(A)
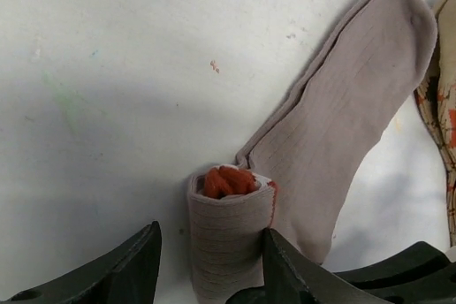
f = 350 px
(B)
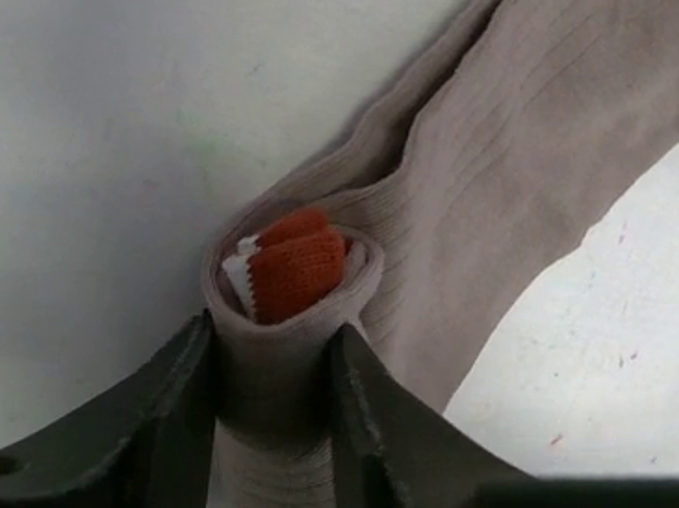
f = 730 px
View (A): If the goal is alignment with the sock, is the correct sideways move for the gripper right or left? right
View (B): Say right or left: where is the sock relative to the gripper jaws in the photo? right
